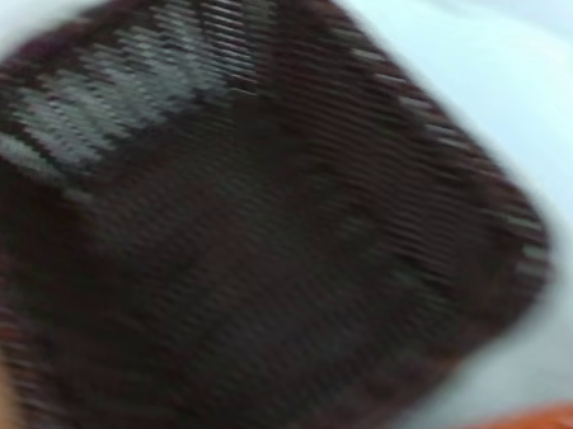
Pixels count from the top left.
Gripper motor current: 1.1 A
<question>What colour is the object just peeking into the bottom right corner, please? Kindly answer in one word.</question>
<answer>Orange</answer>
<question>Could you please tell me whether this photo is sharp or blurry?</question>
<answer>Blurry, with motion blur</answer>
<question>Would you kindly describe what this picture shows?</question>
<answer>It shows a blurred close-up view into an empty, dark woven-looking basket on a pale surface, with a bit of something orange in the bottom right corner.</answer>
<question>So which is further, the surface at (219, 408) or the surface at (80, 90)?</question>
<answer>surface at (80, 90)</answer>
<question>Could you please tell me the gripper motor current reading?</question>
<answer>1.1 A</answer>
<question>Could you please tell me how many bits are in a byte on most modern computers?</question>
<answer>Eight bits</answer>
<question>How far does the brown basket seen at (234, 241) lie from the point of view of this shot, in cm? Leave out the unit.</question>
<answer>42</answer>
